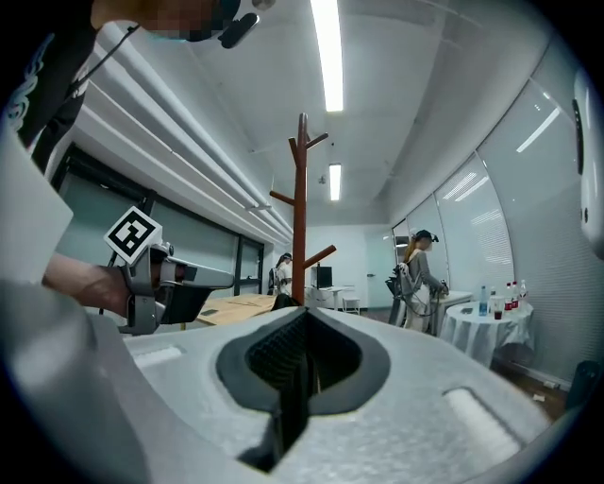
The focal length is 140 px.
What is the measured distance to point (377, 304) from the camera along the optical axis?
3.567m

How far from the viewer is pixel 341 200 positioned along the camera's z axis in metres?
4.593

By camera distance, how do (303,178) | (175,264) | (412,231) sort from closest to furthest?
(175,264), (303,178), (412,231)

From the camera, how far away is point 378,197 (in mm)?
4304

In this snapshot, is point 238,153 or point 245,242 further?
point 245,242

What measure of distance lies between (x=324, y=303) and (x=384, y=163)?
12.604 feet

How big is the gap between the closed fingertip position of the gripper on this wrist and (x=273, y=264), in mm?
3590

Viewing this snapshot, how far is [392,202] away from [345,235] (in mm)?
1713

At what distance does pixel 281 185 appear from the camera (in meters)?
3.659

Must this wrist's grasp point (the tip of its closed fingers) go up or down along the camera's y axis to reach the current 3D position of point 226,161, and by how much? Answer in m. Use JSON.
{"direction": "up", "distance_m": 0.784}

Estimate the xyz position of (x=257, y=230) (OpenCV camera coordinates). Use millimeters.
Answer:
(-950, -187, 2789)

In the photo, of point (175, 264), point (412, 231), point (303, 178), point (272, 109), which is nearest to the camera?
point (175, 264)

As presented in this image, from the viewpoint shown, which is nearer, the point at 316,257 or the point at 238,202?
the point at 316,257

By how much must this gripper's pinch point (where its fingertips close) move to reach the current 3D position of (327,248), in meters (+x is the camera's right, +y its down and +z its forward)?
(0.065, -0.032, 0.236)

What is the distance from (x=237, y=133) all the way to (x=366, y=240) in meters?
4.139

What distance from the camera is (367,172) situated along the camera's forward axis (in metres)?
3.238

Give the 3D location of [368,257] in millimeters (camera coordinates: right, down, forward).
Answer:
(1895, 535, 3980)

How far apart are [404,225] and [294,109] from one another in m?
3.679

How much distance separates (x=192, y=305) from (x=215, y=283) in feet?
0.174

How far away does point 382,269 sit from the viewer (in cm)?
379.1

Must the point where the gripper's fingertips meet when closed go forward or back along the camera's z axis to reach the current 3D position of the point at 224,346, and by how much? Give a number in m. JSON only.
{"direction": "back", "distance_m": 0.058}

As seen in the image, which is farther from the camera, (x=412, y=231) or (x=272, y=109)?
(x=412, y=231)

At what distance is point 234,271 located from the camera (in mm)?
2587

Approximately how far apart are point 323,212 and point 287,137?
2732 mm

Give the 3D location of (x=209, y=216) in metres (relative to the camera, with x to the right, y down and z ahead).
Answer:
(-1.381, -0.326, 1.834)

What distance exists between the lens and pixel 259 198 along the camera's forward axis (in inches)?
71.52

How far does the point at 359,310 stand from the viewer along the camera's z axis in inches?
137.11
